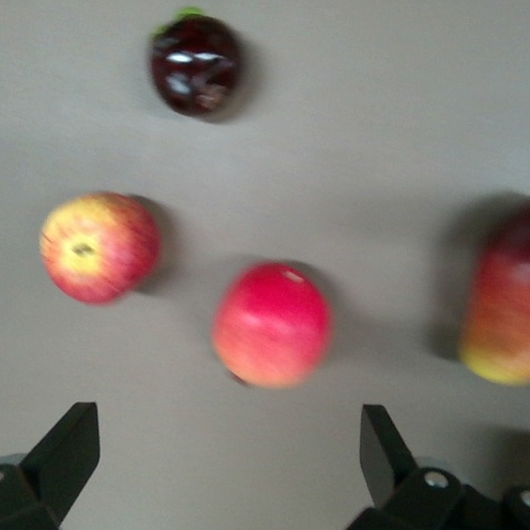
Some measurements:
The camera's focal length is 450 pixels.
open gripper how much for the apple seen at column 99, row 240? I need it in centimeters. No need to be exact.
=> about 7cm
